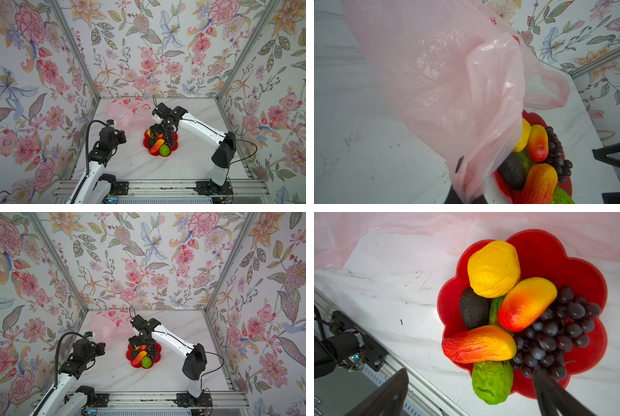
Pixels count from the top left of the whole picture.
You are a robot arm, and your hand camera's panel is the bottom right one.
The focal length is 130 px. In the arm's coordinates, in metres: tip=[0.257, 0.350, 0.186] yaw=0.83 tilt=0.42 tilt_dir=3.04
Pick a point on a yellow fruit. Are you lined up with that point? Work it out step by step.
Yellow fruit: at (493, 269)
Going straight down, the gripper lands at: (485, 329)
Error right in the picture: about 0.012 m
Error up in the picture: about 0.079 m
Picture right, in the arm's axes = (cos(yaw), sin(yaw)) = (cos(0.83), sin(0.83)) = (0.675, 0.738)
Picture up, in the arm's axes = (-sin(yaw), cos(yaw)) = (-0.738, 0.675)
Move = error right * picture right + error up * picture up = 0.012 * (0.675, 0.738) + 0.079 * (-0.738, 0.675) = (-0.050, 0.062) m
Target = tip + move = (0.257, 0.350) + (-0.050, 0.062) = (0.207, 0.412) m
Length of the move = sqrt((-0.050)^2 + 0.062^2) = 0.080 m
Lined up (within 0.02 m)? 0.080 >= 0.02, so no
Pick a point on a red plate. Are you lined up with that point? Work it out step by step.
Red plate: at (548, 253)
Going straight down, the gripper lands at: (485, 329)
Error right in the picture: about 0.086 m
Error up in the picture: about 0.103 m
Picture right, in the arm's axes = (cos(yaw), sin(yaw)) = (cos(0.83), sin(0.83)) = (0.675, 0.738)
Picture up, in the arm's axes = (-sin(yaw), cos(yaw)) = (-0.738, 0.675)
Move = error right * picture right + error up * picture up = 0.086 * (0.675, 0.738) + 0.103 * (-0.738, 0.675) = (-0.018, 0.133) m
Target = tip + move = (0.257, 0.350) + (-0.018, 0.133) = (0.239, 0.483) m
Length of the move = sqrt((-0.018)^2 + 0.133^2) = 0.134 m
Lined up (within 0.02 m)? 0.134 >= 0.02, so no
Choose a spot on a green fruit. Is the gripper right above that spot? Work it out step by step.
Green fruit: at (492, 382)
Going straight down, the gripper lands at: (485, 329)
Error right in the picture: about 0.013 m
Error up in the picture: about -0.065 m
Picture right, in the arm's axes = (cos(yaw), sin(yaw)) = (cos(0.83), sin(0.83)) = (0.675, 0.738)
Picture up, in the arm's axes = (-sin(yaw), cos(yaw)) = (-0.738, 0.675)
Move = error right * picture right + error up * picture up = 0.013 * (0.675, 0.738) + (-0.065) * (-0.738, 0.675) = (0.057, -0.034) m
Target = tip + move = (0.257, 0.350) + (0.057, -0.034) = (0.314, 0.316) m
Length of the move = sqrt(0.057^2 + (-0.034)^2) = 0.066 m
Lined up (within 0.02 m)? 0.066 >= 0.02, so no
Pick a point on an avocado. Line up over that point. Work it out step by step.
Avocado: at (473, 309)
Going straight down, the gripper lands at: (485, 329)
Error right in the picture: about -0.022 m
Error up in the picture: about 0.024 m
Picture right, in the arm's axes = (cos(yaw), sin(yaw)) = (cos(0.83), sin(0.83)) = (0.675, 0.738)
Picture up, in the arm's axes = (-sin(yaw), cos(yaw)) = (-0.738, 0.675)
Move = error right * picture right + error up * picture up = -0.022 * (0.675, 0.738) + 0.024 * (-0.738, 0.675) = (-0.033, 0.000) m
Target = tip + move = (0.257, 0.350) + (-0.033, 0.000) = (0.224, 0.350) m
Length of the move = sqrt((-0.033)^2 + 0.000^2) = 0.033 m
Already lined up (within 0.02 m)? 0.033 >= 0.02, so no
